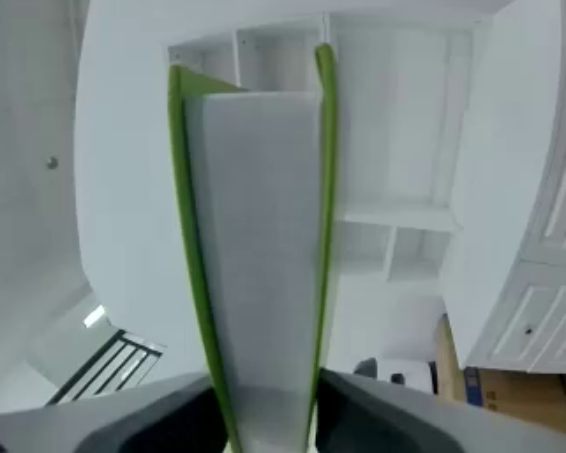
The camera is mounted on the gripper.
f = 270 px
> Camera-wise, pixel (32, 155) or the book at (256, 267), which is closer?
It looks like the book at (256, 267) is nearer.
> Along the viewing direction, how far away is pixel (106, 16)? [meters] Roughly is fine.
I'd estimate 1.16 m.
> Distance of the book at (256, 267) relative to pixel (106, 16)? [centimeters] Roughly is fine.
Close to 194 cm.
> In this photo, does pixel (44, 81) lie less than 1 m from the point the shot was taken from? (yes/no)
No.
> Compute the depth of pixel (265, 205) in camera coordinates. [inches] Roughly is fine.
It's about 3 in away.
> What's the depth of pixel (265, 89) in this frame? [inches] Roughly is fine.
It's roughly 44 in from the lens.
